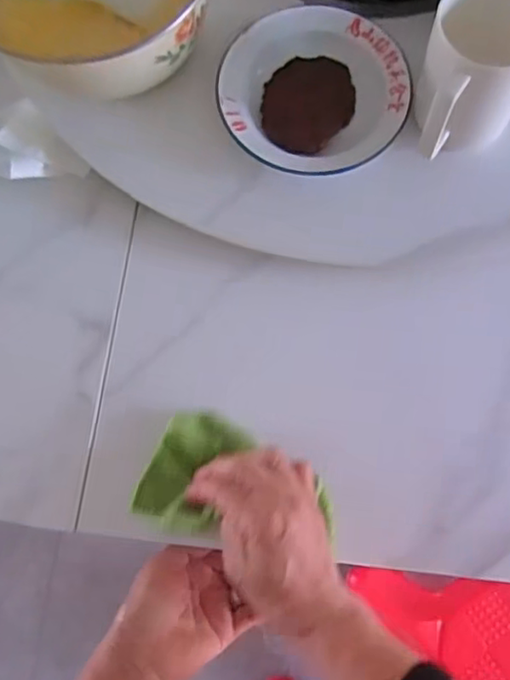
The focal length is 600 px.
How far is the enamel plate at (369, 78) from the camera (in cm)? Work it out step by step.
Endpoints: (215, 90), (412, 90)
True size: about 16.3 cm
Apparent size = 412 - 215 = 197 px
Depth = focal length * true size / apparent size = 600 * 16.3 / 197 = 49.6 cm
